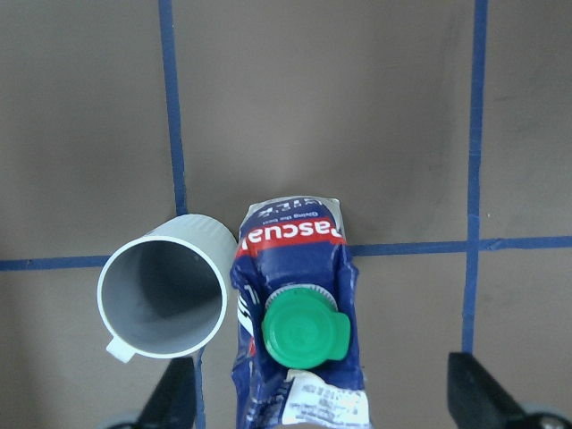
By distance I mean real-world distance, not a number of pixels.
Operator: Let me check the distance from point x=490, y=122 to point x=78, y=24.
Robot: Approximately 33.7 cm.
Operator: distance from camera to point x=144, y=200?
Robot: Approximately 35.2 cm.
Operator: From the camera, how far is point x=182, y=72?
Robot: 33.2 cm, roughly.
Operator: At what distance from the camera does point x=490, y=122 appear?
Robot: Its depth is about 33.3 cm.
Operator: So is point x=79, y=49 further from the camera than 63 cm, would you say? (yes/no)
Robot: no
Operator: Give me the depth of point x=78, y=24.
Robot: I'd say 32.6 cm.
